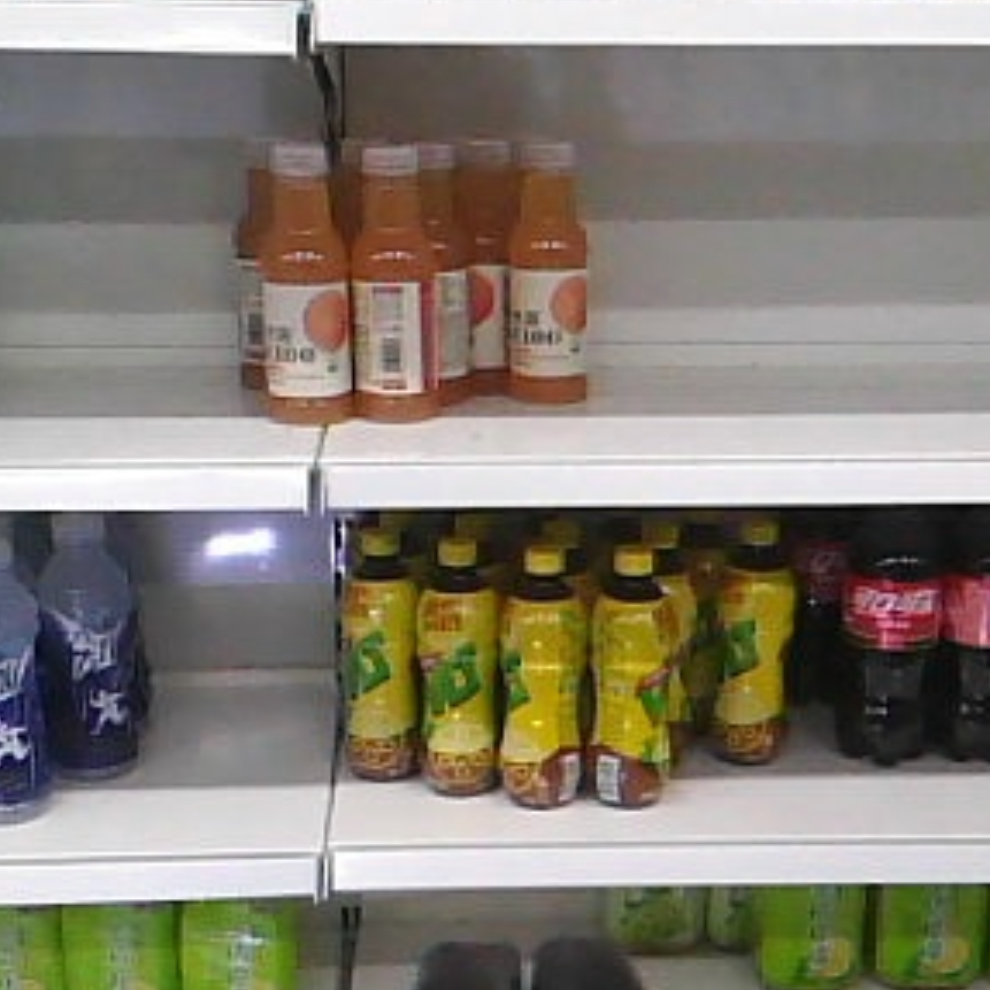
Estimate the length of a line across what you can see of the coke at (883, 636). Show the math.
True size ≈ 7.7 cm
Opposite edges: (841, 632), (938, 642)
Apparent size = √((938 − 841)² + (642 − 632)²) = 98 px
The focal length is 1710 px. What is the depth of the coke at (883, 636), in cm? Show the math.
Depth = focal length × true size / apparent size = 1710 × 7.7 / 98 = 134.4 cm
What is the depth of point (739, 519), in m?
1.378
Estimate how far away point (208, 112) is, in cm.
141.7
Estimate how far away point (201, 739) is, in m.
1.456
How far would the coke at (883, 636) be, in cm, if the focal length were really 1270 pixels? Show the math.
Depth = focal length × true size / apparent size = 1270 × 7.7 / 98 = 99.8 cm
